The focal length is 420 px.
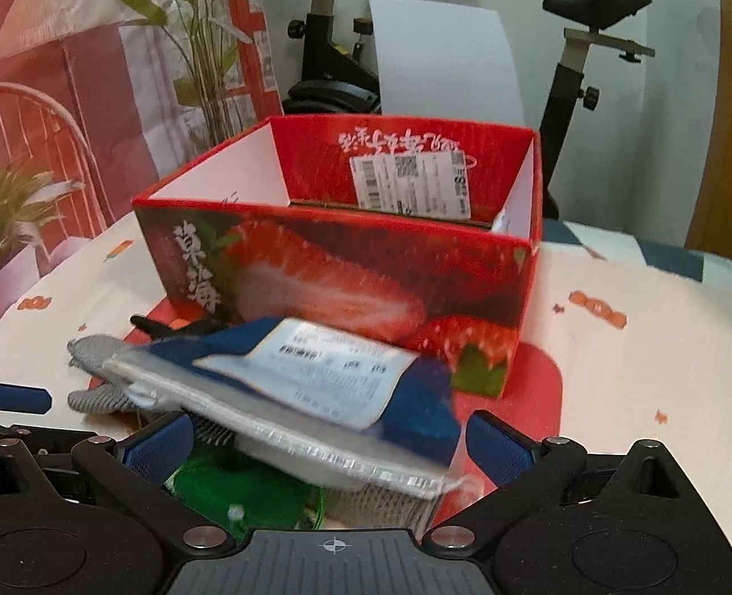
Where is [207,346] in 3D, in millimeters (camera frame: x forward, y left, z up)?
(226, 90, -28)

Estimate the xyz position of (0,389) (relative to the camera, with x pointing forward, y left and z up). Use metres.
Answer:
(0.198, 0.243, -0.060)

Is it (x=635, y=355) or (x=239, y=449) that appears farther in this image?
(x=635, y=355)

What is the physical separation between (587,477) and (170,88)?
0.775 metres

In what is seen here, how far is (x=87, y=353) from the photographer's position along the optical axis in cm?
27.3

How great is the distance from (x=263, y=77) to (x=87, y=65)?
1.436 ft

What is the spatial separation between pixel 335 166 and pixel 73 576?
47.1cm

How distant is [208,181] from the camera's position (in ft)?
1.263

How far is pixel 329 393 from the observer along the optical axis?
8.25 inches

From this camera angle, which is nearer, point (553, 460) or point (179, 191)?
point (553, 460)

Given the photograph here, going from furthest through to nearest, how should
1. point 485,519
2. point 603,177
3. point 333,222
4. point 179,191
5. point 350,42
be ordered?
point 603,177, point 350,42, point 179,191, point 333,222, point 485,519

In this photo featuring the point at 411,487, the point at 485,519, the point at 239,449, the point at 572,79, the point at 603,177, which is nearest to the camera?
the point at 485,519

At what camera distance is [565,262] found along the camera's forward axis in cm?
41.2

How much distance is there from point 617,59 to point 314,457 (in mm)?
1224

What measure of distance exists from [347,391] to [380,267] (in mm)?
78

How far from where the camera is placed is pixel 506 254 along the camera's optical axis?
0.698 feet

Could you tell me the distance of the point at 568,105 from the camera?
0.763 m

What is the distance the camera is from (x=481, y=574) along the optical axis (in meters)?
0.047

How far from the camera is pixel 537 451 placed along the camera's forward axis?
94 mm

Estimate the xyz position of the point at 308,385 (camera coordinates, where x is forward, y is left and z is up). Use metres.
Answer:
(0.214, 0.029, -0.045)

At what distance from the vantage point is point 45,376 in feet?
1.068

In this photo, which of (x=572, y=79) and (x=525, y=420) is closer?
(x=525, y=420)

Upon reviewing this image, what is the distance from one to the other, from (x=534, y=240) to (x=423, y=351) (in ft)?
0.363
